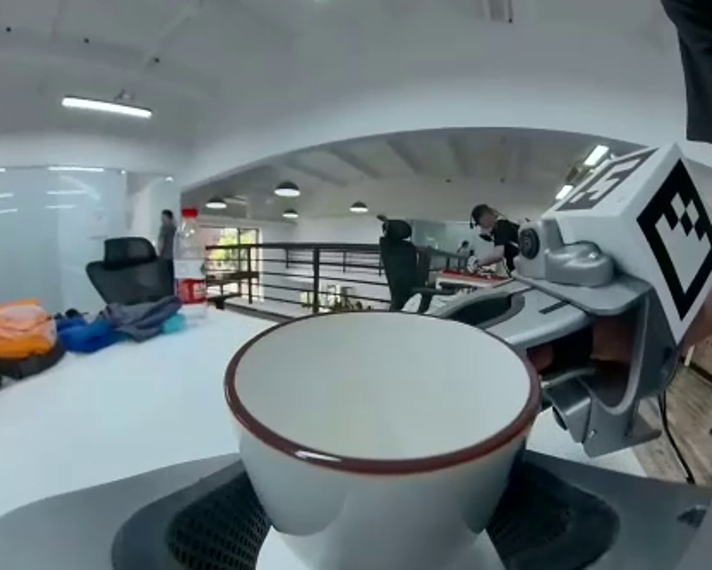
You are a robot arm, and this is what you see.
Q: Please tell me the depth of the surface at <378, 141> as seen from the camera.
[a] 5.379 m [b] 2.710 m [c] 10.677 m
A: [b]
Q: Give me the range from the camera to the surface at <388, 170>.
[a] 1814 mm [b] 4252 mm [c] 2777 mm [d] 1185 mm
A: [b]
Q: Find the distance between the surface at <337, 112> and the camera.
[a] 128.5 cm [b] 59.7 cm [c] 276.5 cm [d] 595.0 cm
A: [c]
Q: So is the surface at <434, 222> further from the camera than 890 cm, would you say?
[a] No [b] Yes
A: [a]
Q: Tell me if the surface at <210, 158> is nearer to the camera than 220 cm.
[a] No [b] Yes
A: [a]
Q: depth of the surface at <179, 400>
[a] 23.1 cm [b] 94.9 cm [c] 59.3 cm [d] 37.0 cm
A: [a]
